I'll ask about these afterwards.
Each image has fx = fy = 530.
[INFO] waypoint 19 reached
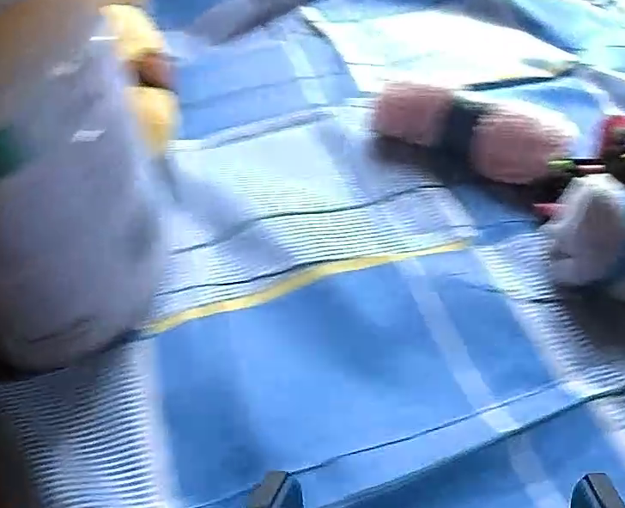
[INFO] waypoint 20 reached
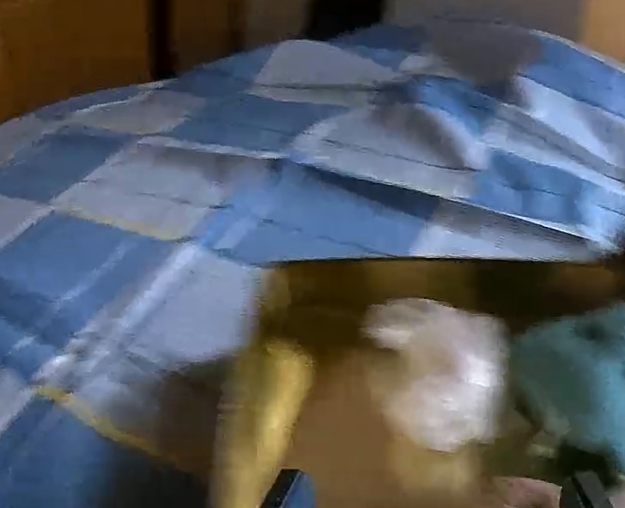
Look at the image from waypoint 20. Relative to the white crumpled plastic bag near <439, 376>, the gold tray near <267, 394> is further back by 1.8 in.
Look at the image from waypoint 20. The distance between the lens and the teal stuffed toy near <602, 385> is 7.8 in.
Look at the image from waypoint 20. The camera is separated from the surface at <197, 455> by 9.7 in.
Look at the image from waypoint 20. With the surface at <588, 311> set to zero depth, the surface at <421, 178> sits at 6.6 in.
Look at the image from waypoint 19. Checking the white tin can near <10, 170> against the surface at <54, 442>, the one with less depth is the white tin can near <10, 170>.
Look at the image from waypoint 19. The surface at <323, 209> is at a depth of 11.3 in.
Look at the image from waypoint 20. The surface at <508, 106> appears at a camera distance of 22.8 in.
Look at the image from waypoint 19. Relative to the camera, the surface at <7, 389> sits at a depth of 8.9 in.
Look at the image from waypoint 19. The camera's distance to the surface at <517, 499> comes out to 6.4 in.
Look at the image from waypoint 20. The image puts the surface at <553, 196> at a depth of 17.2 in.
